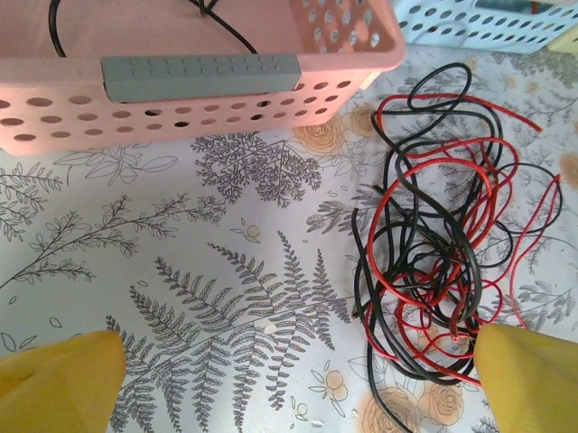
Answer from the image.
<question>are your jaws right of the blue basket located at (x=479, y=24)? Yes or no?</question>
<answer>No.</answer>
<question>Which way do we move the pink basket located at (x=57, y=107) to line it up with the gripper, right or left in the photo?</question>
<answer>Right.</answer>
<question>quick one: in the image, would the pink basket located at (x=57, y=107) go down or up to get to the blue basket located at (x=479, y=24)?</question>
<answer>Up.</answer>
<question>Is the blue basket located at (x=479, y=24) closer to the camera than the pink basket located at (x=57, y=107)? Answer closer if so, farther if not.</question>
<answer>Farther.</answer>
